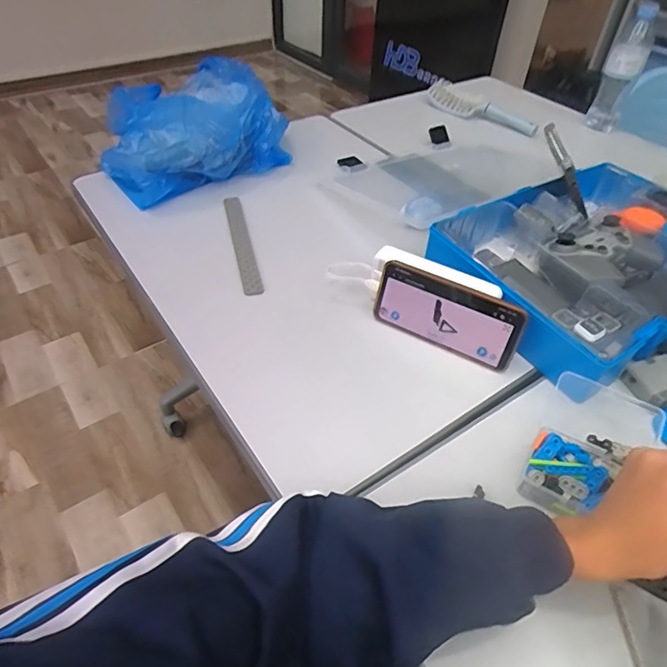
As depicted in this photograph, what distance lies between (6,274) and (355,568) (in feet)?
5.011

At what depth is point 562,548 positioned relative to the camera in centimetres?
33.6

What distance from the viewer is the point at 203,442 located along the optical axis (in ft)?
3.846

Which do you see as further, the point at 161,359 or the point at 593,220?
the point at 161,359

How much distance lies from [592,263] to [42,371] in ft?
4.090

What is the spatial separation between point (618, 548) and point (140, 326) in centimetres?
128.8

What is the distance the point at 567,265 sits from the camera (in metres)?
0.582

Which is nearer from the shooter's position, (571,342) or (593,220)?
(571,342)

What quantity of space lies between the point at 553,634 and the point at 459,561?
104 millimetres

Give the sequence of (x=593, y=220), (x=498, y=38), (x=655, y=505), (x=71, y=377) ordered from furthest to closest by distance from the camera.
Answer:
1. (x=498, y=38)
2. (x=71, y=377)
3. (x=593, y=220)
4. (x=655, y=505)

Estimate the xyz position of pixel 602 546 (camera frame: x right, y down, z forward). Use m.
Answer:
(0.179, 0.142, 0.328)

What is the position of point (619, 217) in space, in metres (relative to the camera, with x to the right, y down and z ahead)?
(0.366, -0.148, 0.631)

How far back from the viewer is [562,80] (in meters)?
2.099

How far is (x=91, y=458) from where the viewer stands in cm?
111.1

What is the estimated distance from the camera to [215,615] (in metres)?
0.294

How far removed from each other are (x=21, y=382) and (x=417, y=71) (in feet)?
5.956

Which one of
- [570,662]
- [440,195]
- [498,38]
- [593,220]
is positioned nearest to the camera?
[570,662]

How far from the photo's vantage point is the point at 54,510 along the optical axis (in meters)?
0.996

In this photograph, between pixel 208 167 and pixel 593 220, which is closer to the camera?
pixel 593 220

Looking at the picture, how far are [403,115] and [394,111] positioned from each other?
2.6 centimetres

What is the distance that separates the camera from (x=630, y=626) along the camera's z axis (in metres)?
0.362

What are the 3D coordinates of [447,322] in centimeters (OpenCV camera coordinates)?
(12.6, -1.2, 54.4)

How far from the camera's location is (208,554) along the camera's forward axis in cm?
32.8
